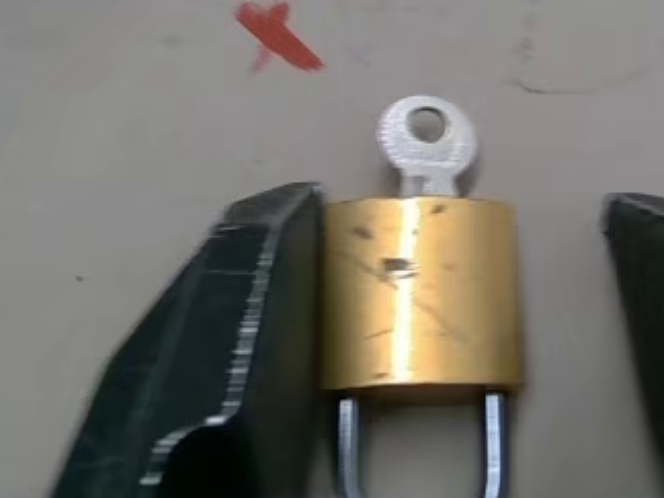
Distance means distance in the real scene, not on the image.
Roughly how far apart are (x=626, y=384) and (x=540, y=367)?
0.010 m

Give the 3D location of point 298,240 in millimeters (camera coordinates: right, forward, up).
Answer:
(-4, 93, 1)

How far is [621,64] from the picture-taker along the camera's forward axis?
0.108 meters

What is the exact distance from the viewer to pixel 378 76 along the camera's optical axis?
4.31 inches

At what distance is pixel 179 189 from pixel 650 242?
57 millimetres

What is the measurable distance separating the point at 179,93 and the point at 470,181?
41 millimetres

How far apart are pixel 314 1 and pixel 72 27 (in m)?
0.034

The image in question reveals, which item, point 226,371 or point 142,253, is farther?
point 142,253

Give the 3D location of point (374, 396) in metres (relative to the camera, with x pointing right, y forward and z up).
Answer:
(0.005, 0.093, -0.017)

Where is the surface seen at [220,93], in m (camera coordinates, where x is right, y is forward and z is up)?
(-0.015, 0.109, 0.021)

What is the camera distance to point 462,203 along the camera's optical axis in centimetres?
9.7

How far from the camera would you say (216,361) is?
69 mm

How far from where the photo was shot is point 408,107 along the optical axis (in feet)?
0.347

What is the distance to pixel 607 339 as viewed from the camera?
0.093m

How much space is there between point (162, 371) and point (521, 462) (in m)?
0.042

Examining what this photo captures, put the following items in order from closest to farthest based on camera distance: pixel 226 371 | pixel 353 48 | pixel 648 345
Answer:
pixel 226 371
pixel 648 345
pixel 353 48

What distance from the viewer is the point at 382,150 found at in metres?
0.104

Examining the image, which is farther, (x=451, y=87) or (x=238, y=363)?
(x=451, y=87)

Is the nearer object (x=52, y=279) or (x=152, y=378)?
(x=152, y=378)

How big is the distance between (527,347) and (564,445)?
0.46 inches

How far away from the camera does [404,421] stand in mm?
94

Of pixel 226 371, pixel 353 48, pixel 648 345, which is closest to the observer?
pixel 226 371

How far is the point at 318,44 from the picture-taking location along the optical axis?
0.112 metres
